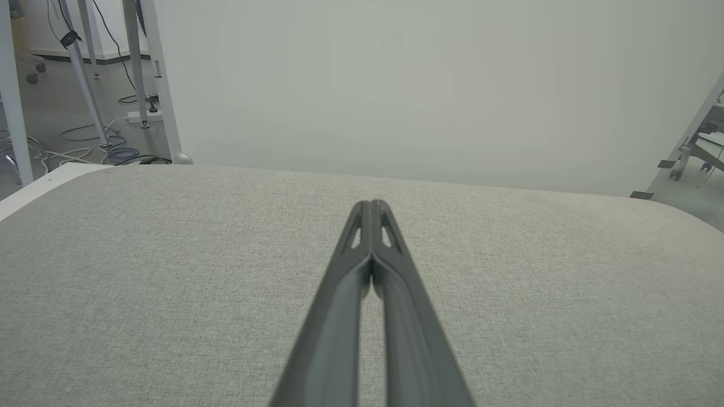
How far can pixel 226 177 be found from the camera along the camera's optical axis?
425mm

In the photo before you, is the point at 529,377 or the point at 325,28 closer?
the point at 529,377

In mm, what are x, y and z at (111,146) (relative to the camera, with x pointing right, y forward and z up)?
(-1099, 1240, 248)

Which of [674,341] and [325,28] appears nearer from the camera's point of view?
[674,341]

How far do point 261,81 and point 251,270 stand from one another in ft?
1.566

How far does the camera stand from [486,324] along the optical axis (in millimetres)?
257

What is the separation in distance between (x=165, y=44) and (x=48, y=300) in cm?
55.1

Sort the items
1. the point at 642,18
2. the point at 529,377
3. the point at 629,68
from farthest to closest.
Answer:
1. the point at 629,68
2. the point at 642,18
3. the point at 529,377

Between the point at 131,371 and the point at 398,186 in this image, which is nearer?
the point at 131,371

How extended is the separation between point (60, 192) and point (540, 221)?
25.65 inches

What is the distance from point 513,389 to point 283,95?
0.620m

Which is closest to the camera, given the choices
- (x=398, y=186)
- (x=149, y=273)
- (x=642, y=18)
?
(x=149, y=273)

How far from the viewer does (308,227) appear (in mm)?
340

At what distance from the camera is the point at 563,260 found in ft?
1.119

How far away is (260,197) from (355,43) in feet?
1.240

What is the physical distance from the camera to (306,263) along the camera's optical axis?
0.957 feet

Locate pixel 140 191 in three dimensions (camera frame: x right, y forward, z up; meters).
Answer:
(-0.287, 0.374, 0.016)

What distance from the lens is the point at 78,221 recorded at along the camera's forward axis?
0.315 meters

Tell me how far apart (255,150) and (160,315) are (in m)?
0.525

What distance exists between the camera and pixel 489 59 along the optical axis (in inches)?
22.80

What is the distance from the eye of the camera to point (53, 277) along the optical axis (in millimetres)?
251

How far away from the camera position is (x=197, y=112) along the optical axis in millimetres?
654

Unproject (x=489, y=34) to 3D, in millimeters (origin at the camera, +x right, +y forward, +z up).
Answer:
(247, 553, 328)
